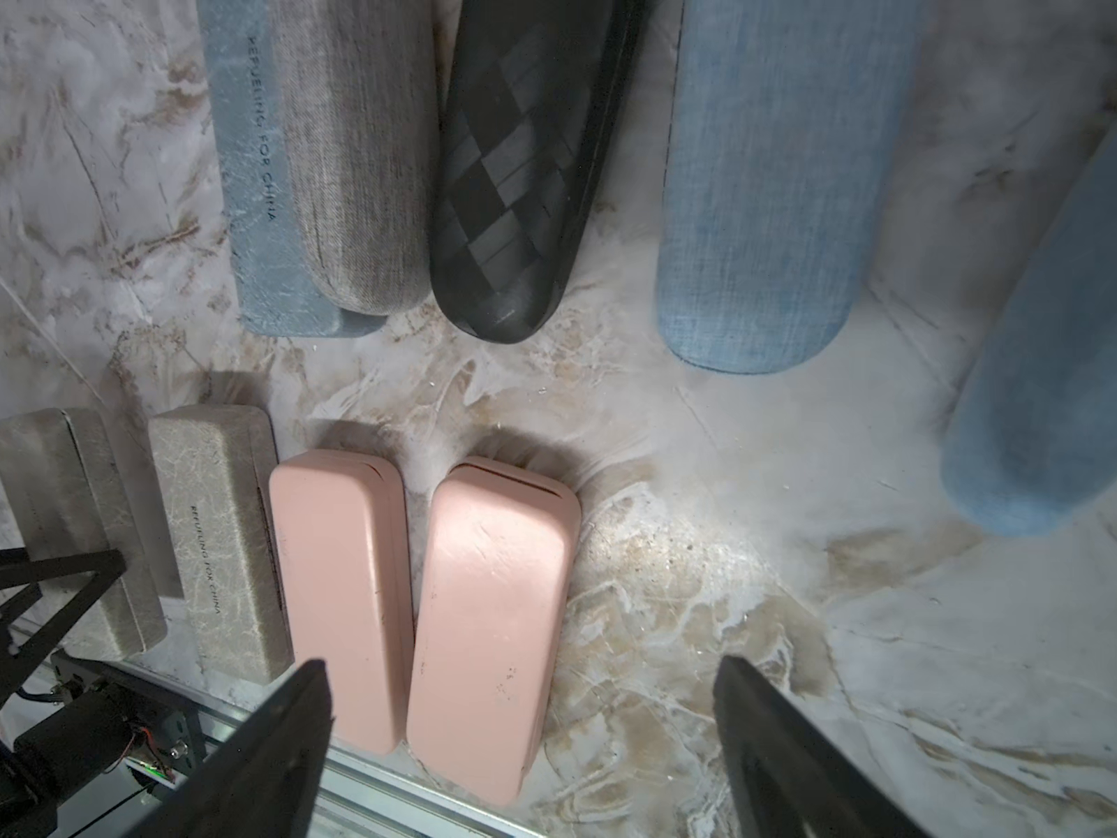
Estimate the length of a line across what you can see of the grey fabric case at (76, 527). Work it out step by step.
Actual size ≈ 15.4 cm
Edges: (38, 411), (120, 659)
Apparent size = √((120 - 38)² + (659 - 411)²) = 261 px
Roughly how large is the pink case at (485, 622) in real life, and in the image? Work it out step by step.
Actual size ≈ 16.4 cm
Edges: (456, 783), (514, 468)
Apparent size = √((514 - 456)² + (783 - 468)²) = 320 px
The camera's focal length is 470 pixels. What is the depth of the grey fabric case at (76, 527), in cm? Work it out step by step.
Depth = focal length · actual size / apparent size = 470 · 15.4 / 261 = 27.7 cm
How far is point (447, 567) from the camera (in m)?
0.218
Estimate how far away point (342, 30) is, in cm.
15.2
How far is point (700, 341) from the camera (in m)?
0.156
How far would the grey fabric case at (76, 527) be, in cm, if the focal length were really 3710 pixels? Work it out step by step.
Depth = focal length · actual size / apparent size = 3710 · 15.4 / 261 = 218.9 cm
